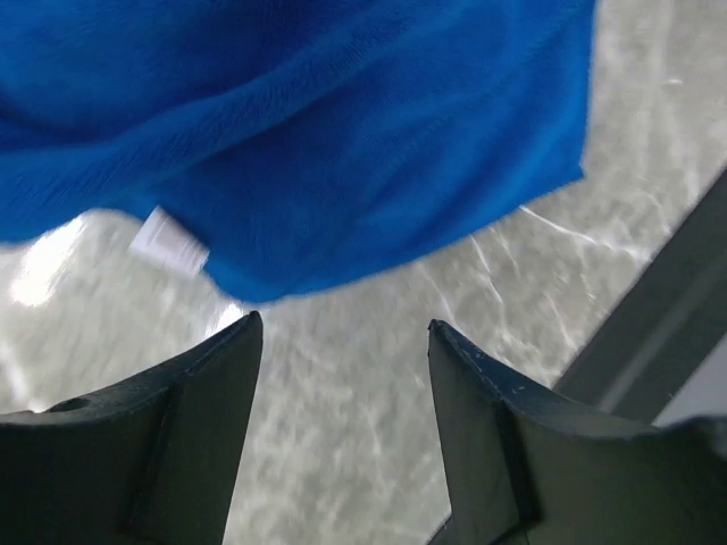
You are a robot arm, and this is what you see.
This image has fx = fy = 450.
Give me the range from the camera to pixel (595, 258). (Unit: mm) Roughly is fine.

Somewhere near 260 mm.

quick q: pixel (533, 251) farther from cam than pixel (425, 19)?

Yes

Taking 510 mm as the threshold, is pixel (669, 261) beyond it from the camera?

No

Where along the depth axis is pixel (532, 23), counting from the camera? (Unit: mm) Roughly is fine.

About 182 mm from the camera.

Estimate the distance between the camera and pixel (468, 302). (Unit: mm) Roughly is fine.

Roughly 244 mm from the viewpoint.

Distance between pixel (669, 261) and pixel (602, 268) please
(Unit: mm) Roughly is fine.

Best guess: 53 mm.

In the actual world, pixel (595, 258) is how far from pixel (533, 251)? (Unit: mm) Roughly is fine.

About 47 mm, straight-line.

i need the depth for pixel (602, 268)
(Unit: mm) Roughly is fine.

The depth is 266 mm.

